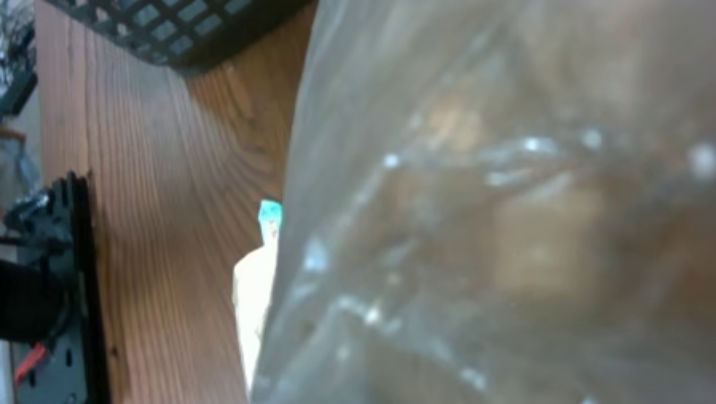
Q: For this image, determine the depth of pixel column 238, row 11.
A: 52.2cm
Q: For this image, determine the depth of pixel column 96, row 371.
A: 47.2cm
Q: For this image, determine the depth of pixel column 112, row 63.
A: 67.0cm
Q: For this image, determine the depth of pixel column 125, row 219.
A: 54.5cm
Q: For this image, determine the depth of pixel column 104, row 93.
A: 64.9cm
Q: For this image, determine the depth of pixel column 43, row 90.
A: 71.2cm
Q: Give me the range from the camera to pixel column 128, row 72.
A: 64.7cm
